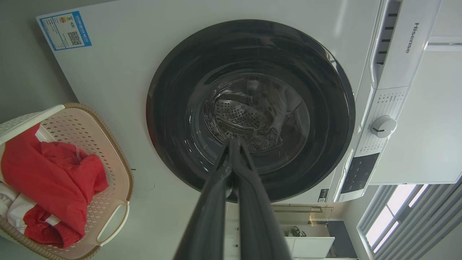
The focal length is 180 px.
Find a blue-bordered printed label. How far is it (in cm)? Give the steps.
Pixel: (63, 26)
Endpoints: (61, 14), (69, 48)
Span in the image = √((69 - 61)² + (48 - 14)²) = 35 px
Actual span ≈ 6.7 cm
Distance = focal length × actual span / span in the image = 180 × 6.7 / 35 = 34.5 cm
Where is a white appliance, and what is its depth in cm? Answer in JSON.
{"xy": [130, 31], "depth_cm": 34.9}
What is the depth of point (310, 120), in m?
0.408
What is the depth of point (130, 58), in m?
0.374
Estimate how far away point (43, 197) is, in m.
0.324
